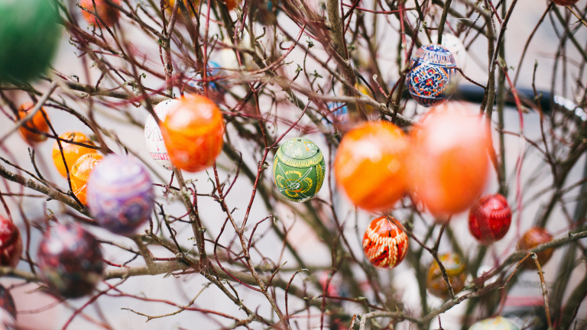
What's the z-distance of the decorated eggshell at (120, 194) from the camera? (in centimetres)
Approximately 26.5cm.
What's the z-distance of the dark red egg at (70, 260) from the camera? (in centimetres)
Approximately 26.1cm.
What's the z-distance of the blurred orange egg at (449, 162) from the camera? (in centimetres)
Approximately 24.1cm.
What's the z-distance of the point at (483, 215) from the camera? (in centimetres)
Approximately 39.6cm.
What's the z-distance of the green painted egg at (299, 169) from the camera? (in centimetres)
Approximately 37.4cm.
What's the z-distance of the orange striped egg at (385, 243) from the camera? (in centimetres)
Approximately 40.3cm.
